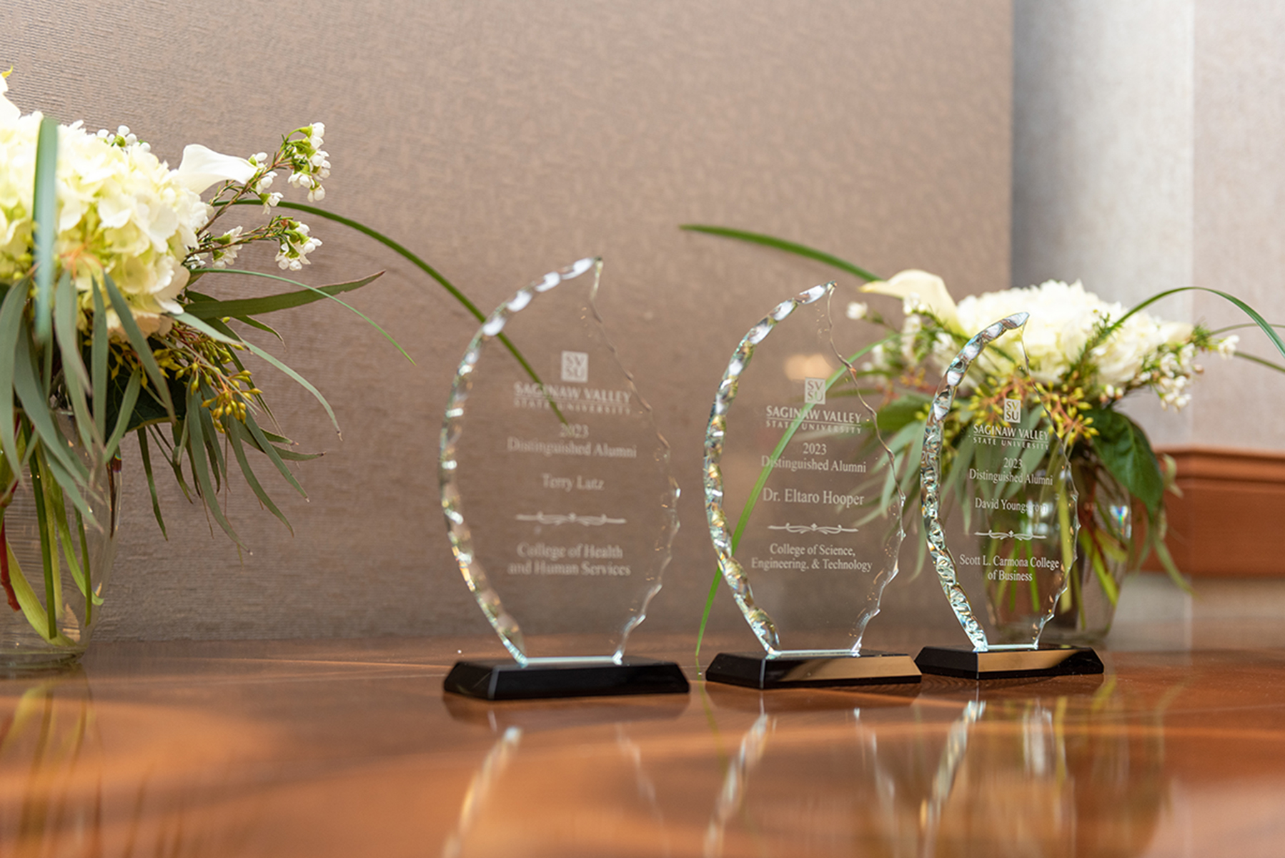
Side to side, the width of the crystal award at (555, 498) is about 119 millimeters.
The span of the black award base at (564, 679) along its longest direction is 123 millimeters.
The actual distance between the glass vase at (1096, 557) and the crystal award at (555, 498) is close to 516 millimeters.
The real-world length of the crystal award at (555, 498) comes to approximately 212 millimeters.
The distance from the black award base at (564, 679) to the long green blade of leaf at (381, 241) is 350 millimeters.
